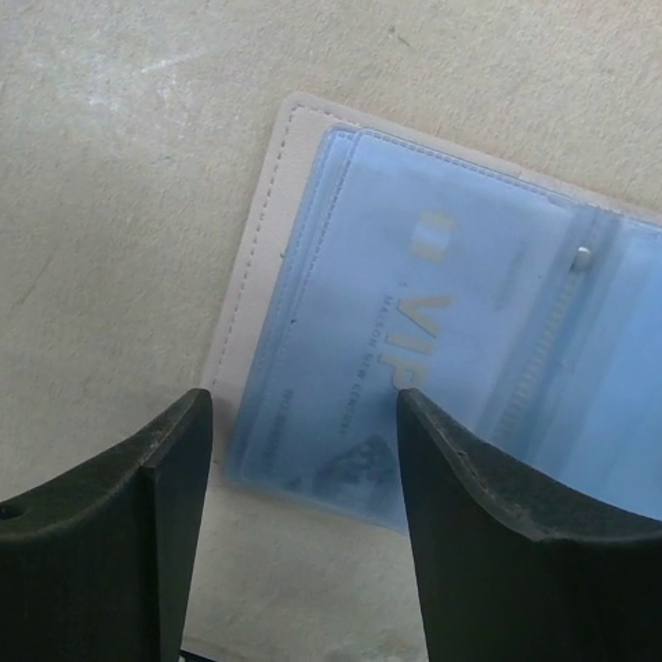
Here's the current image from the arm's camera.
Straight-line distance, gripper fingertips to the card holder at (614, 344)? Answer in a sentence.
That's about 8.1 centimeters.
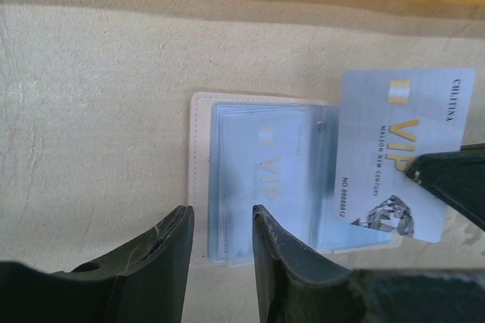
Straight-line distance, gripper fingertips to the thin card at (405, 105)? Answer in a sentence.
That's about 10.2 centimeters.
